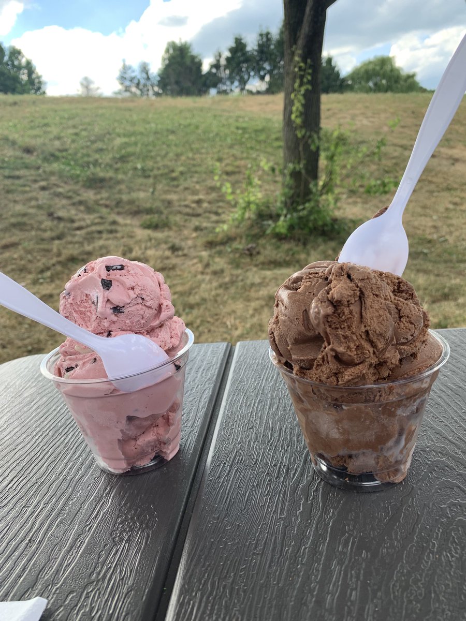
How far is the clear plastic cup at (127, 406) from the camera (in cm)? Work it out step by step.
Edges: (40, 370), (185, 370)
Real span: about 9.3 cm
Span in the image = 185 - 40 = 145 px
Focal length: about 450 px
Distance = focal length * real span / span in the image = 450 * 9.3 / 145 = 28.9 cm
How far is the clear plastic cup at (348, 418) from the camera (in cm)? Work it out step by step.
Edges: (269, 354), (449, 354)
Real span: about 10.2 cm
Span in the image = 449 - 269 = 180 px
Distance = focal length * real span / span in the image = 450 * 10.2 / 180 = 25.5 cm
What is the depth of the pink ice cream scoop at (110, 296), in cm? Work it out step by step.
Edges: (60, 297), (171, 297)
Real span: about 7.4 cm
Span in the image = 171 - 60 = 111 px
Distance = focal length * real span / span in the image = 450 * 7.4 / 111 = 30.0 cm
